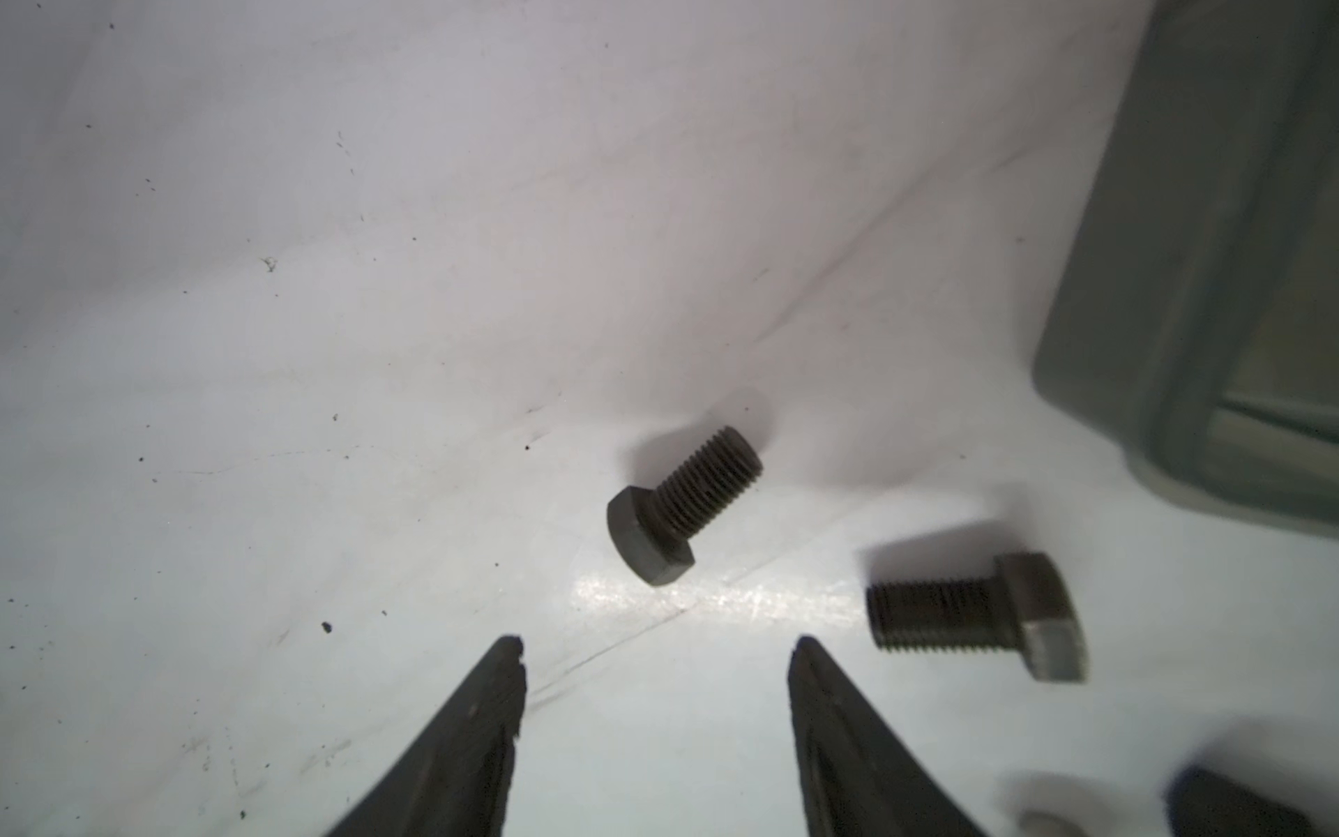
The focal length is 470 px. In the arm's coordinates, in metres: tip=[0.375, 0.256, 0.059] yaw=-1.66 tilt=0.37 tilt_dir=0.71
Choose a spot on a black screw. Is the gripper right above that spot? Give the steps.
Black screw: pixel (657, 518)
Where the gripper would land: (700, 553)
Offset right in the picture ≈ -0.008 m
Offset up in the picture ≈ 0.016 m
Picture right, in the arm's axes = (cos(yaw), sin(yaw)) = (cos(-1.66), sin(-1.66)) = (-0.089, -0.996)
Picture up, in the arm's axes = (-sin(yaw), cos(yaw)) = (0.996, -0.089)
Move = offset right × picture right + offset up × picture up = -0.008 × (-0.089, -0.996) + 0.016 × (0.996, -0.089) = (0.017, 0.007) m
Target = tip + move = (0.375, 0.256) + (0.017, 0.007) = (0.392, 0.263) m
Length of the move = √(0.017² + 0.007²) = 0.018 m
Lined up (within 0.02 m)? 0.018 < 0.02, so yes
